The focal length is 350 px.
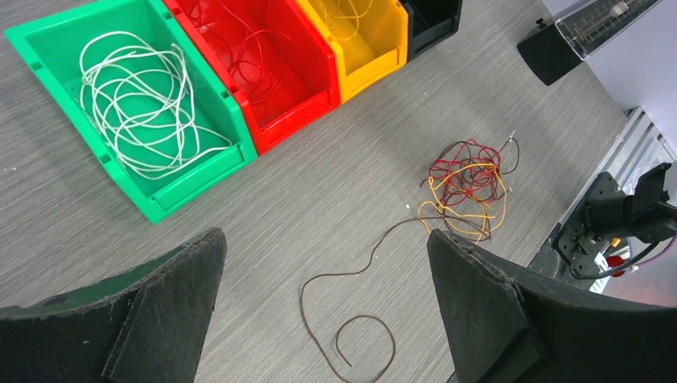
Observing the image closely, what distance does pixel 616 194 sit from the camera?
1.944 ft

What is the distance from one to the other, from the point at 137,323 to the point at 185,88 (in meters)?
0.348

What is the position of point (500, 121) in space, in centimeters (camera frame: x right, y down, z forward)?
(25.7, -11.2, 54.7)

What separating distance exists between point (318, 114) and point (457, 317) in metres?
0.320

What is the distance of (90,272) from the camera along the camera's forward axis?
319mm

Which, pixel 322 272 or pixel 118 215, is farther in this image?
pixel 322 272

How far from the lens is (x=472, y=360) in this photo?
0.105 metres

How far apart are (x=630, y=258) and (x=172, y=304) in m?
0.726

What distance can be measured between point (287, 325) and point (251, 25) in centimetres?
35.7

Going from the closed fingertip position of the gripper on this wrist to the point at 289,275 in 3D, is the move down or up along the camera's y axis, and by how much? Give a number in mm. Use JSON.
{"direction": "down", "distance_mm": 74}

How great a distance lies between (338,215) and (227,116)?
172 millimetres

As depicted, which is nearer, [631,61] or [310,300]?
[310,300]

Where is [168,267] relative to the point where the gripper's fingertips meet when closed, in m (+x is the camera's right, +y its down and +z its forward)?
(-0.045, 0.003, -0.053)

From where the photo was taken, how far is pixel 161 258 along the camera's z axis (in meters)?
0.107

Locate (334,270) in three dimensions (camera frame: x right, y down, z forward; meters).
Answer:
(-0.004, 0.091, 0.402)

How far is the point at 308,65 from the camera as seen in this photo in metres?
0.398

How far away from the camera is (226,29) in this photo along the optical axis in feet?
1.355

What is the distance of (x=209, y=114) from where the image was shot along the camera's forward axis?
370mm

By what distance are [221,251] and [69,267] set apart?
0.870ft

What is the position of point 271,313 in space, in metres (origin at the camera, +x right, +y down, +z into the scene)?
(-0.071, 0.130, 0.367)

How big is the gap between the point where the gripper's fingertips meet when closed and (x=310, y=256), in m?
0.253

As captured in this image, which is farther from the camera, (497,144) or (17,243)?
(497,144)

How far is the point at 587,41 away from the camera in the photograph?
532 millimetres

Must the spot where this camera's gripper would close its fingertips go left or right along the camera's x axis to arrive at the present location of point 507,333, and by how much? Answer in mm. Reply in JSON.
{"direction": "right", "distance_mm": 45}

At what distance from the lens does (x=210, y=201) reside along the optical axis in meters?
0.369

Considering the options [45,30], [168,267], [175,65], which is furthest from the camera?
[175,65]

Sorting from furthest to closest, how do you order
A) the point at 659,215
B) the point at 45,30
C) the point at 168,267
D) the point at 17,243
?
1. the point at 659,215
2. the point at 17,243
3. the point at 45,30
4. the point at 168,267
